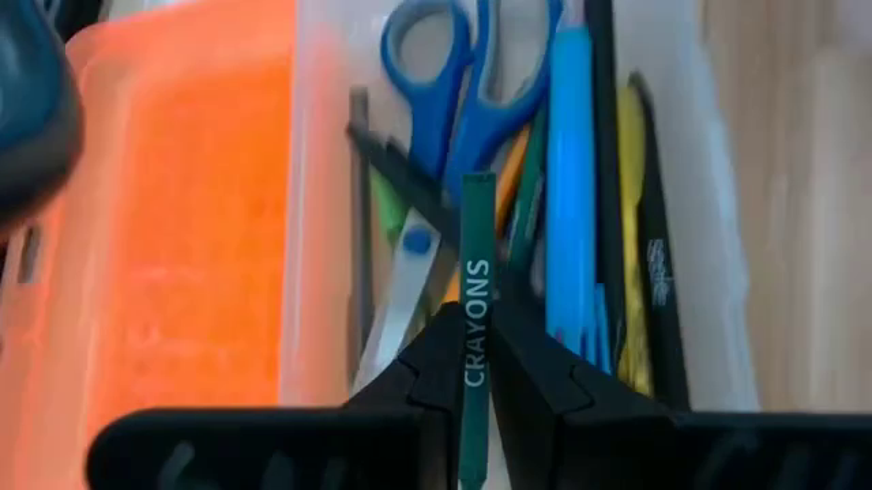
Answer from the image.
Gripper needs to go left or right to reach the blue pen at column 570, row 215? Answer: right
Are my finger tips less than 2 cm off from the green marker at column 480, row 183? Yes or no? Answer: No
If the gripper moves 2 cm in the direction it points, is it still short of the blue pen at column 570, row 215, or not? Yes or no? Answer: Yes
